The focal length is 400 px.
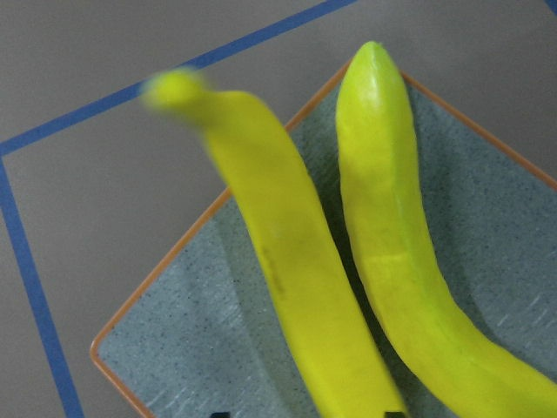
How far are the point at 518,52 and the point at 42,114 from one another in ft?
1.102

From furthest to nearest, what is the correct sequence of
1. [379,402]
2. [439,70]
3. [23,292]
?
1. [439,70]
2. [23,292]
3. [379,402]

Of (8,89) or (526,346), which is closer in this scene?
(526,346)

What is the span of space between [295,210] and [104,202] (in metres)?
0.150

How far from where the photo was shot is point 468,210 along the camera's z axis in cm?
21.0

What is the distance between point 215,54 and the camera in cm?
28.8

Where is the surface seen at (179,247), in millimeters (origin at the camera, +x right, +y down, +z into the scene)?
(-49, 18, 200)

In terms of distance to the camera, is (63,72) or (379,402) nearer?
(379,402)

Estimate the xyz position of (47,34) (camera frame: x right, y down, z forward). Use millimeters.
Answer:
(-170, -130, 296)

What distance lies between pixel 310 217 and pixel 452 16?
0.210 meters

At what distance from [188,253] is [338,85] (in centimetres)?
11.7

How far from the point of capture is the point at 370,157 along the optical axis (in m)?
0.188

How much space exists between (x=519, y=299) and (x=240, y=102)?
167 millimetres

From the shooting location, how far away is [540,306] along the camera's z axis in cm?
20.1

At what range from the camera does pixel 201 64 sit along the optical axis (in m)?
0.287

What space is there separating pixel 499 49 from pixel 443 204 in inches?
5.84

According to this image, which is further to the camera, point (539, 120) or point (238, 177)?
point (539, 120)

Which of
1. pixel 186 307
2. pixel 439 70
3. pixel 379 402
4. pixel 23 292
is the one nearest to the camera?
pixel 379 402

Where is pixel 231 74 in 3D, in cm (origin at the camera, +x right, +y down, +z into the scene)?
(-3.3, -9.6, 28.4)

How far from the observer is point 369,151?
0.617 feet

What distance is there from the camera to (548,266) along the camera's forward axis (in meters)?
0.202

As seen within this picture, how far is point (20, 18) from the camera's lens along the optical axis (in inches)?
11.79

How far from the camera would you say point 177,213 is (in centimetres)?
26.3
